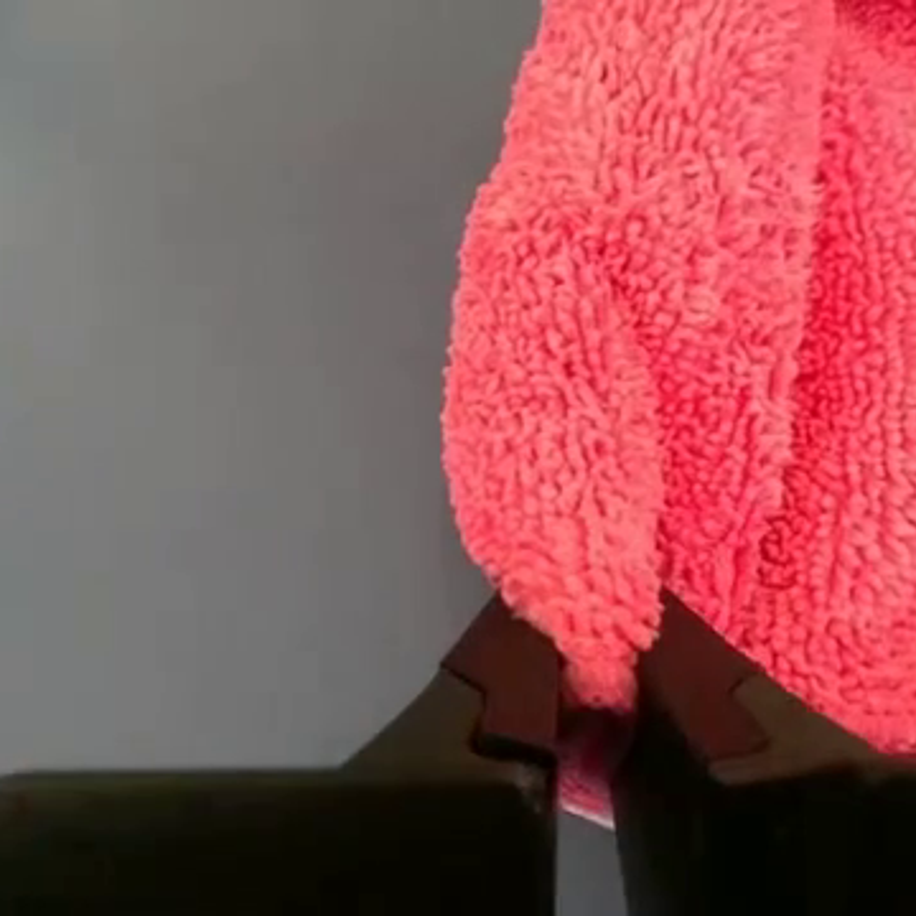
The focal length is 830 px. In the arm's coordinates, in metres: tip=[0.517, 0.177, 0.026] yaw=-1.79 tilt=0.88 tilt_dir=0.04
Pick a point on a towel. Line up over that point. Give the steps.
Towel: pixel (589, 611)
Spot straight below the gripper: (565, 601)
Gap right in the image ~ 0.007 m
Gap up in the image ~ -0.009 m
Image right, in the arm's axes = (cos(yaw), sin(yaw)) = (cos(-1.79), sin(-1.79)) = (-0.217, -0.976)
Image up, in the arm's axes = (-sin(yaw), cos(yaw)) = (0.976, -0.217)
Move = gap right * image right + gap up * image up = 0.007 * (-0.217, -0.976) + (-0.009) * (0.976, -0.217) = (-0.010, -0.005) m
Target = tip + move = (0.517, 0.177) + (-0.010, -0.005) = (0.507, 0.172) m
Length of the move = sqrt((-0.010)**2 + (-0.005)**2) = 0.011 m
Already lined up (within 0.02 m)? 0.011 < 0.02, so yes
